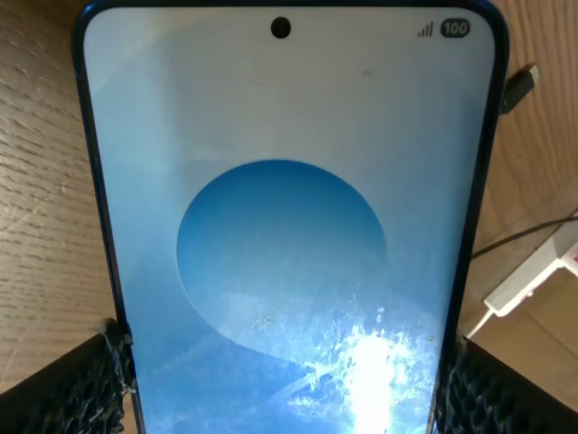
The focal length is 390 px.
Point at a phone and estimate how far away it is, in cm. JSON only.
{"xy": [289, 116], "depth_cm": 7.3}
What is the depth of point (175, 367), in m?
0.095
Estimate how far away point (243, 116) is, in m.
0.073
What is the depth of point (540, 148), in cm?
29.1
